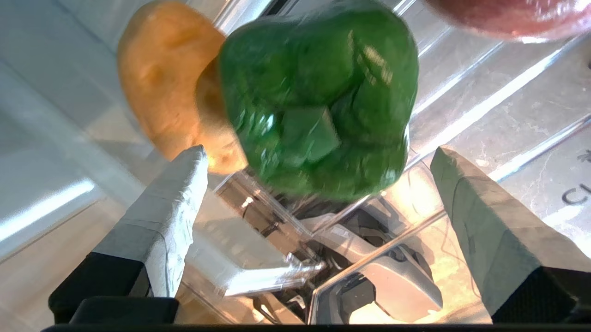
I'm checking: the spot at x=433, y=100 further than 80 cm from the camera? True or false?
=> True.
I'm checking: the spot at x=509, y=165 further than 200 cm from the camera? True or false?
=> False.
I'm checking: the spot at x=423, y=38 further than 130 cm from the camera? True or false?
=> False.
